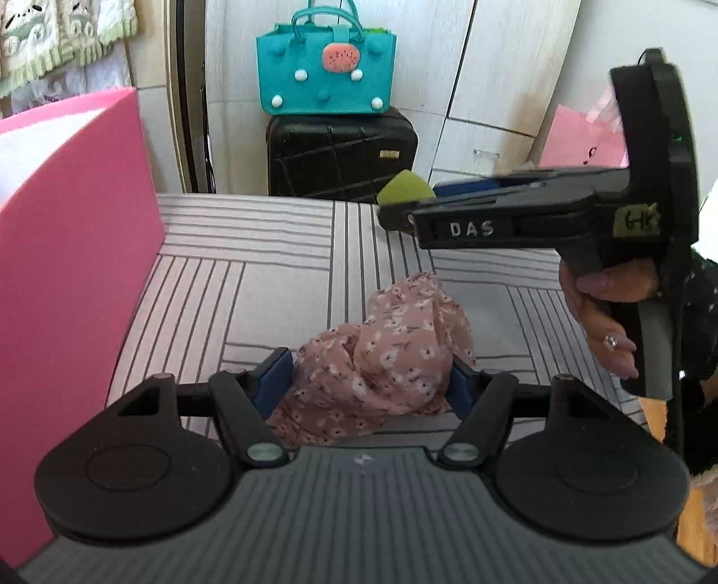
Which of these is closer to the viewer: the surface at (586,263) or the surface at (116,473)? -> The surface at (116,473)
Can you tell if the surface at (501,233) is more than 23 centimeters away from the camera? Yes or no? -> No
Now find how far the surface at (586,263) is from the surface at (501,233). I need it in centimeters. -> 4.1 centimeters
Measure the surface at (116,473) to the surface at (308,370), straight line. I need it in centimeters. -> 9.0 centimeters
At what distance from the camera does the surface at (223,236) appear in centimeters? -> 21.9 centimeters
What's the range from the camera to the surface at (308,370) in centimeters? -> 12.7 centimeters
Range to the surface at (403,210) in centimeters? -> 20.6 centimeters
